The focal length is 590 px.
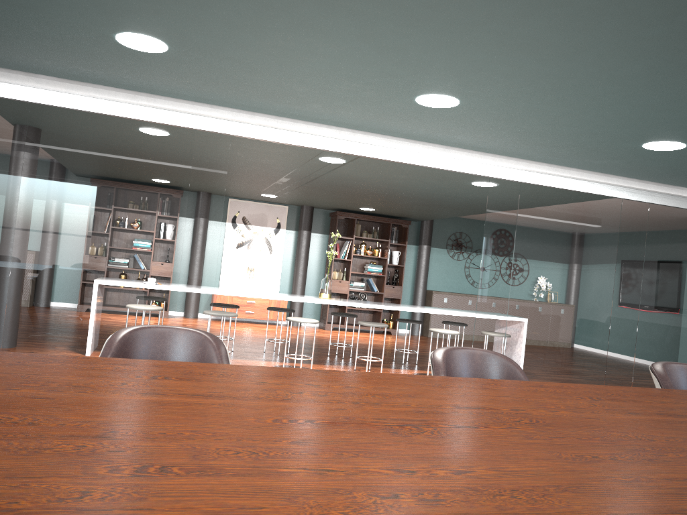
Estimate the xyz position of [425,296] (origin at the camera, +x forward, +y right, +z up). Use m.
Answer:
(10.66, 1.47, -0.70)

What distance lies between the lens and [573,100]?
3088 millimetres

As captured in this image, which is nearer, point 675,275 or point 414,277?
point 675,275

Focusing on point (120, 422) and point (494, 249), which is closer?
point (120, 422)

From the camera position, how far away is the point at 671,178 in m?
4.74

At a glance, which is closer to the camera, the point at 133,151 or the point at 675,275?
the point at 133,151

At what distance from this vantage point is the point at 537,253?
4.81m

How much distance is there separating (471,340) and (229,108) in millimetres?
7717

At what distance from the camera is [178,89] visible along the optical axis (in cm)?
368

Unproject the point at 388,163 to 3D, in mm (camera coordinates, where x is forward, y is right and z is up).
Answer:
(5422, 413, 853)

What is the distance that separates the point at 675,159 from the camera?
13.6 feet

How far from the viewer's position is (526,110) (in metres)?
3.35

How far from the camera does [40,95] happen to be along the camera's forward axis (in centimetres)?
377

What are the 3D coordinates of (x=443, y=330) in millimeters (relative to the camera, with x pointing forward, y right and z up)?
(6119, 1025, -756)

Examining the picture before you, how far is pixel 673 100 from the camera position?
115 inches

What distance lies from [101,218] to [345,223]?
669cm

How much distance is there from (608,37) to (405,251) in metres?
7.96

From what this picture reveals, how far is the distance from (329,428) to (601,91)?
2428 mm

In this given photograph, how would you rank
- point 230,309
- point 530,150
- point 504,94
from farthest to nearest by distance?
point 230,309, point 530,150, point 504,94

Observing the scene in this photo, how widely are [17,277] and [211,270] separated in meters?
1.20

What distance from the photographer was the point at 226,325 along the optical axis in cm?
901

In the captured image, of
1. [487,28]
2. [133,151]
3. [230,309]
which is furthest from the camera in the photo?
[230,309]

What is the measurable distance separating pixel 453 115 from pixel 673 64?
1325mm
